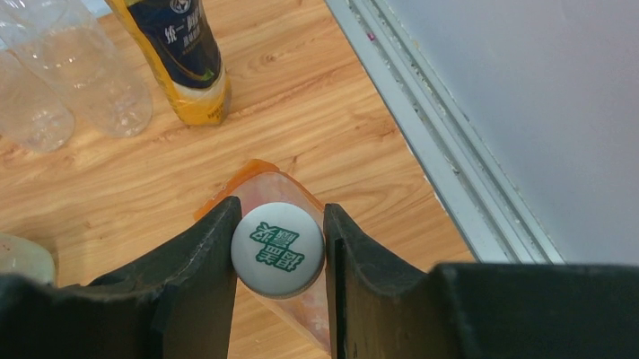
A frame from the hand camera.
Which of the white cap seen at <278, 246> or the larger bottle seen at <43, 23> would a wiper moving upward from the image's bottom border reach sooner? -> the white cap
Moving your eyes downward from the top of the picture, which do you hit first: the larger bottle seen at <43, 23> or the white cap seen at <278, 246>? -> the larger bottle
